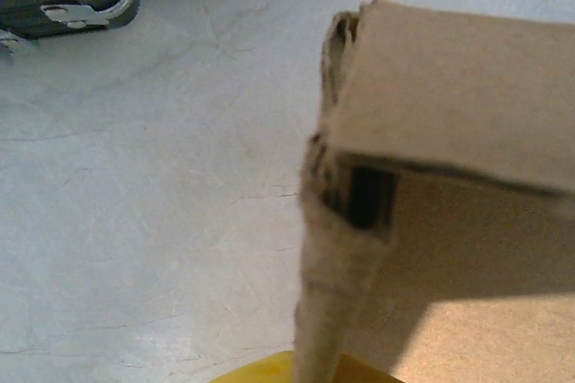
Tell me: left or right, which way does the metal latch at pixel (x=74, y=16) have to move in this photo to be in line with the gripper? Right.
The black case at pixel (x=26, y=19) must be brought in line with the gripper. Does it move left or right in the image? Right.
In which vertical direction, as seen in the image, should the gripper move to get farther from the metal latch at pixel (x=74, y=16)? Down.
